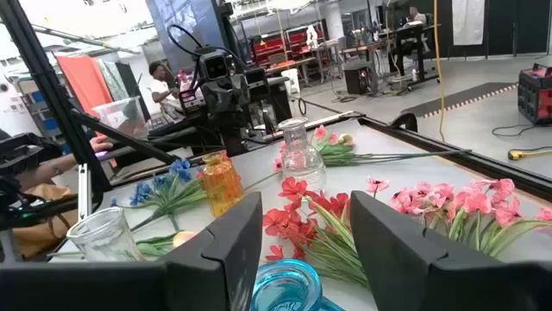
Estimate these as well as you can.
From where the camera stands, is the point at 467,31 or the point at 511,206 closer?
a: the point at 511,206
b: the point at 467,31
a
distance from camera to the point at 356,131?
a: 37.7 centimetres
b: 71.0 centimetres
b
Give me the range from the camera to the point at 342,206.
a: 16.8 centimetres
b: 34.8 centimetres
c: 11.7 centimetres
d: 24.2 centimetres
b
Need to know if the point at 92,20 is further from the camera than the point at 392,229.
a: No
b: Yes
b
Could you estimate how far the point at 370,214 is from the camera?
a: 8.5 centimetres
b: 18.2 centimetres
a
